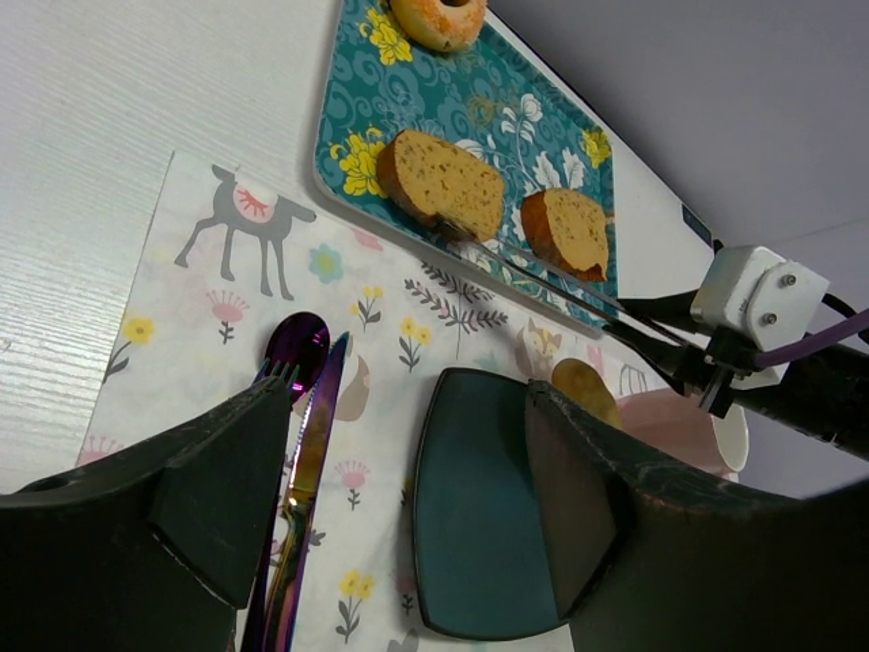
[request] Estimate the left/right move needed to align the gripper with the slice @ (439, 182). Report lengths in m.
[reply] 0.015 m right.
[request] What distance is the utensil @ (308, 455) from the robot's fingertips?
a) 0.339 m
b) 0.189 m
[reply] b)
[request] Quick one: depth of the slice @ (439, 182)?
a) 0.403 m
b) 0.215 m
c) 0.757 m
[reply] a)
